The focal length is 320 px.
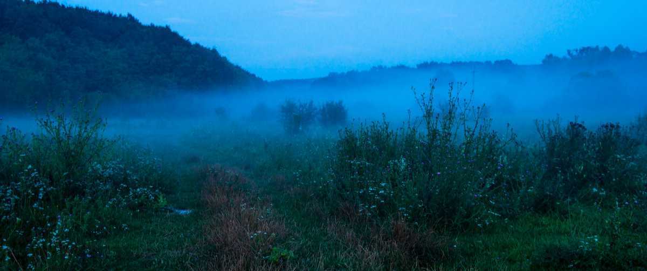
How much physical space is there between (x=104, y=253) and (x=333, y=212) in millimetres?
2963

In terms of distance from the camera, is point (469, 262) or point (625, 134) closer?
point (469, 262)

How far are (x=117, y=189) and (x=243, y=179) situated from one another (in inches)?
99.8

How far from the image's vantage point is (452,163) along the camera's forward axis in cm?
476

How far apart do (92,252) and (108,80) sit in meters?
36.2

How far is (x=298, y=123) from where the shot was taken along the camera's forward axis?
1892 centimetres

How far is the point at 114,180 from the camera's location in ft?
19.7

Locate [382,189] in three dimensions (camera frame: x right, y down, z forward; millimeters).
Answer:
(895, 813, 4820)

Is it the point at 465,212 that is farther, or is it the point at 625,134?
the point at 625,134

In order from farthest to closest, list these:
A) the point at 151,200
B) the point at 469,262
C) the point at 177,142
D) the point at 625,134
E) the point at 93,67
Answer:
the point at 93,67
the point at 177,142
the point at 625,134
the point at 151,200
the point at 469,262

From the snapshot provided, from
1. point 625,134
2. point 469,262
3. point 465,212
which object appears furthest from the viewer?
point 625,134

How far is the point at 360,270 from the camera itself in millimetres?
3133

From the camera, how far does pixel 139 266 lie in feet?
10.8

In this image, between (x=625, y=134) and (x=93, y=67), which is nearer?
(x=625, y=134)

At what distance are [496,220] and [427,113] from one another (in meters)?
1.88

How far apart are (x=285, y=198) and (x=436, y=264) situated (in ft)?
11.5

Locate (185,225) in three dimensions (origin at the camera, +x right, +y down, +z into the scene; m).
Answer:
(-1.97, 1.29, 4.53)

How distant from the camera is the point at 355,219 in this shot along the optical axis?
178 inches

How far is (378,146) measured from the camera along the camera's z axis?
632 cm

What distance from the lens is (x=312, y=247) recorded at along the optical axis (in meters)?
3.77

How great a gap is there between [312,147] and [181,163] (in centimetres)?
470

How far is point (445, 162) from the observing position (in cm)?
466

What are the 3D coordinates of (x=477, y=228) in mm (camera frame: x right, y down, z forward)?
(2036, 1226, 4191)
